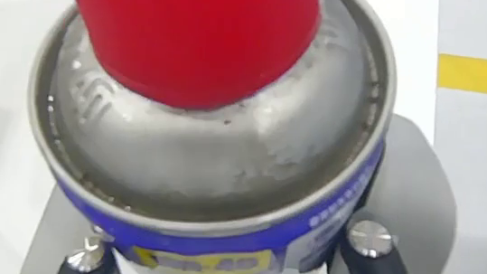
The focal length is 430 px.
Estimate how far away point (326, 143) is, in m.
0.070
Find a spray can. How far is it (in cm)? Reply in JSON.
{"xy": [210, 101], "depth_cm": 6.4}
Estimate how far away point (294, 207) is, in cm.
6.9
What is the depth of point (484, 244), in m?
0.815
